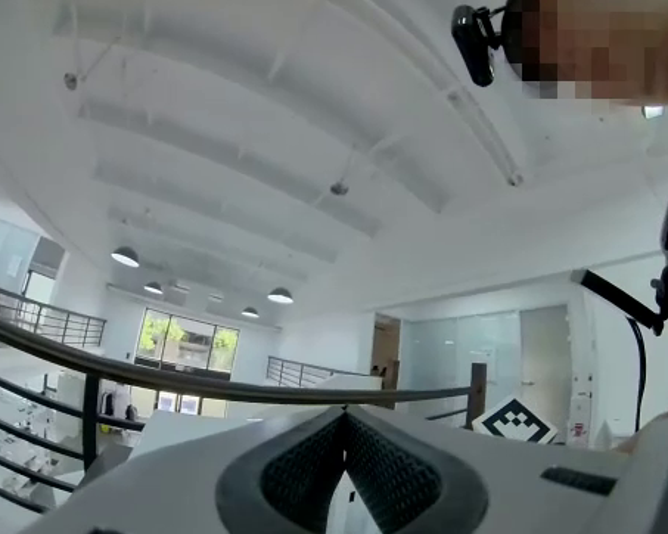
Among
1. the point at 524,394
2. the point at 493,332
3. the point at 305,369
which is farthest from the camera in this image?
the point at 305,369

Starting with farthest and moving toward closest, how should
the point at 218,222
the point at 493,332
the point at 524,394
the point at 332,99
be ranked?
the point at 218,222
the point at 493,332
the point at 524,394
the point at 332,99

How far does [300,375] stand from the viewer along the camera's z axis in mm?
5541

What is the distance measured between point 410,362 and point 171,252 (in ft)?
23.580

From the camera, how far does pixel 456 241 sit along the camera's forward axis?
3053 millimetres

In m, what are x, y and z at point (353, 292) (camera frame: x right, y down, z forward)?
(0.399, 0.538, 4.614)

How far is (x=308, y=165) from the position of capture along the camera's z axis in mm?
3359

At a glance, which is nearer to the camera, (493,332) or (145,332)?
(493,332)

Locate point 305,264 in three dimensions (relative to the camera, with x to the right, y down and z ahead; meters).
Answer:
(-0.772, -0.066, 6.130)

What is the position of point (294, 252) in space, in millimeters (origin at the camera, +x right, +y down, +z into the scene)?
(-1006, -361, 5621)

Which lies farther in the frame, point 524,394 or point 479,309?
point 479,309

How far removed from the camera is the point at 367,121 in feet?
8.089

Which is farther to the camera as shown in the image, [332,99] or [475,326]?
[475,326]

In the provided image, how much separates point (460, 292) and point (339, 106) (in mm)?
2809

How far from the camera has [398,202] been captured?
3766mm

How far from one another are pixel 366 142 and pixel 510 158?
1787mm

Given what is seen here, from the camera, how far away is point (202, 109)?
8.214ft

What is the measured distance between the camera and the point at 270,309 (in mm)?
7330

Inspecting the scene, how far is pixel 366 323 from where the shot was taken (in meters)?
4.756

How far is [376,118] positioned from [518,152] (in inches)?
68.11

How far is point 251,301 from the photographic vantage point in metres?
7.151

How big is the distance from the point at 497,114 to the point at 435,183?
1.413 metres

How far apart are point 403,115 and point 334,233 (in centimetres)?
295.2
